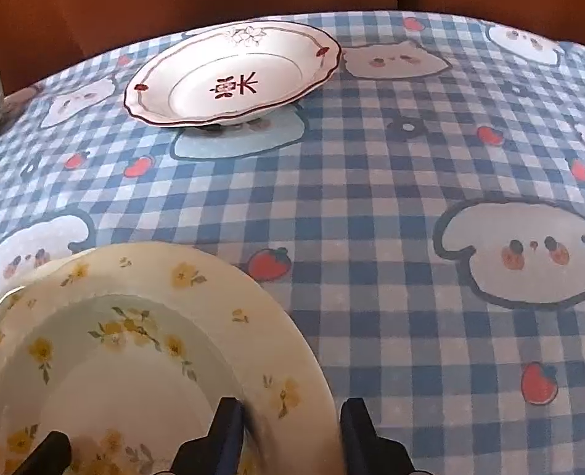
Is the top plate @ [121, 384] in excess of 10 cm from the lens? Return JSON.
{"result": true}

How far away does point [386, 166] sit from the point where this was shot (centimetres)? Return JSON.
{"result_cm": 24.2}

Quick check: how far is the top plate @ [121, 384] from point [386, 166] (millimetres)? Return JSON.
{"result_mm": 200}

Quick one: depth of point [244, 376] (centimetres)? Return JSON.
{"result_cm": 10.4}

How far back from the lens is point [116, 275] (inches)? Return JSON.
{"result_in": 5.1}

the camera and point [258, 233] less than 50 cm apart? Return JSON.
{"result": true}

